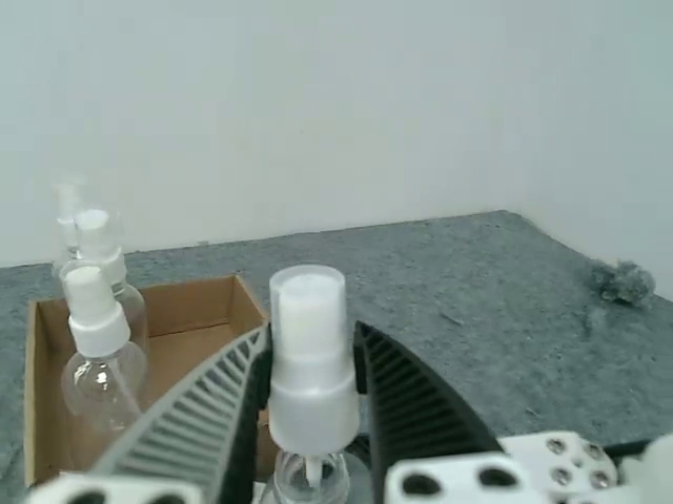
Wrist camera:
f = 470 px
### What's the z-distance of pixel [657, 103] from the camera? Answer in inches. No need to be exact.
Estimated at 24 in.

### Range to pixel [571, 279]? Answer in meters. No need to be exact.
It's roughly 0.63 m from the lens.

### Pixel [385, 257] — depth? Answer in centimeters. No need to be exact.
It's 59 cm away.

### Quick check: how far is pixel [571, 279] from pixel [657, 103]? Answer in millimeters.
247 mm or so.

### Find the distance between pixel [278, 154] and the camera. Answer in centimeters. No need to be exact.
54 cm.

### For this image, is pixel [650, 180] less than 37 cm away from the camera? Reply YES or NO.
NO

